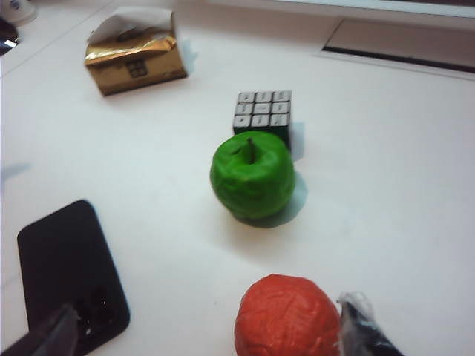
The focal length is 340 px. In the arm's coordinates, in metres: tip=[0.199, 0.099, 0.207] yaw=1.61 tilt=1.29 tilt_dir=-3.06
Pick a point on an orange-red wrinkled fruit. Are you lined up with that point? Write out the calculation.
Orange-red wrinkled fruit: at (287, 318)
Going straight down, the gripper lands: below the picture
Error right in the picture: about 0.017 m
Error up in the picture: about 0.037 m
Picture right, in the arm's axes = (cos(yaw), sin(yaw)) = (cos(1.61), sin(1.61)) = (-0.039, 0.999)
Picture up, in the arm's axes = (-sin(yaw), cos(yaw)) = (-0.999, -0.039)
Move = error right * picture right + error up * picture up = 0.017 * (-0.039, 0.999) + 0.037 * (-0.999, -0.039) = (-0.038, 0.016) m
Target = tip + move = (0.199, 0.099) + (-0.038, 0.016) = (0.161, 0.115) m
Distance to move = sqrt((-0.038)^2 + 0.016^2) = 0.041 m
Lined up (within 0.02 m)? 0.041 >= 0.02, so no
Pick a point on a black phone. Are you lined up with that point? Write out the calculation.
Black phone: at (68, 268)
Going straight down, the gripper lands: below the picture
Error right in the picture: about -0.186 m
Error up in the picture: about 0.110 m
Picture right, in the arm's axes = (cos(yaw), sin(yaw)) = (cos(1.61), sin(1.61)) = (-0.039, 0.999)
Picture up, in the arm's axes = (-sin(yaw), cos(yaw)) = (-0.999, -0.039)
Move = error right * picture right + error up * picture up = -0.186 * (-0.039, 0.999) + 0.110 * (-0.999, -0.039) = (-0.103, -0.190) m
Target = tip + move = (0.199, 0.099) + (-0.103, -0.190) = (0.096, -0.091) m
Distance to move = sqrt((-0.103)^2 + (-0.190)^2) = 0.216 m
Lined up (within 0.02 m)? 0.216 >= 0.02, so no
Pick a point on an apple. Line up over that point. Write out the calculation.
Apple: at (253, 176)
Going straight down, the gripper lands: below the picture
Error right in the picture: about -0.002 m
Error up in the picture: about 0.152 m
Picture right, in the arm's axes = (cos(yaw), sin(yaw)) = (cos(1.61), sin(1.61)) = (-0.039, 0.999)
Picture up, in the arm's axes = (-sin(yaw), cos(yaw)) = (-0.999, -0.039)
Move = error right * picture right + error up * picture up = -0.002 * (-0.039, 0.999) + 0.152 * (-0.999, -0.039) = (-0.152, -0.008) m
Target = tip + move = (0.199, 0.099) + (-0.152, -0.008) = (0.047, 0.091) m
Distance to move = sqrt((-0.152)^2 + (-0.008)^2) = 0.152 m
Already lined up (within 0.02 m)? 0.152 >= 0.02, so no
